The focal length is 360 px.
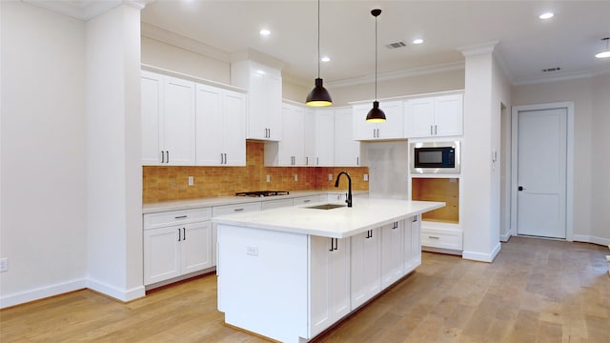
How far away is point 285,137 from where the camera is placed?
5.89 meters

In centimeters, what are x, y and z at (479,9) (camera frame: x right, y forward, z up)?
(179, 371, 166)

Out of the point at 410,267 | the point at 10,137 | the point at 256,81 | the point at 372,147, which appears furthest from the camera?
the point at 372,147

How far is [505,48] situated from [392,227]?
312 cm

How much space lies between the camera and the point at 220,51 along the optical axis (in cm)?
505

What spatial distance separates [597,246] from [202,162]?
20.6 feet

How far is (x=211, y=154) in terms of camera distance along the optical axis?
455 cm

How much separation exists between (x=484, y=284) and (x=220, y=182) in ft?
11.6

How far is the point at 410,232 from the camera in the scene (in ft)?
13.4

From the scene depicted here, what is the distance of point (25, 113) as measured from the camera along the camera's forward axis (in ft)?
10.9

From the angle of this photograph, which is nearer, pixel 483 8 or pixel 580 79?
pixel 483 8

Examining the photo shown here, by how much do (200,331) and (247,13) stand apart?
3109mm

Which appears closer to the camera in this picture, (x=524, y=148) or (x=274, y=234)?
(x=274, y=234)

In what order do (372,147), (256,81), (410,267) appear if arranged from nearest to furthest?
(410,267), (256,81), (372,147)

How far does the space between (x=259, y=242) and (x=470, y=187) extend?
350 cm

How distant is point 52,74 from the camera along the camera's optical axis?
351 centimetres

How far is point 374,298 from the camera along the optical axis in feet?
11.4

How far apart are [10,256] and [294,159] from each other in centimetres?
389

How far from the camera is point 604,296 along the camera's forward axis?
11.7ft

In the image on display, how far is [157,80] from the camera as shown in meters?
3.94

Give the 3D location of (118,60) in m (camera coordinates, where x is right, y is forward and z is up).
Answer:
(-1.77, 3.45, 1.05)

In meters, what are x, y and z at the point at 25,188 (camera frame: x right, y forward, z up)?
(-2.55, 3.31, -0.15)

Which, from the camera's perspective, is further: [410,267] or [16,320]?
[410,267]
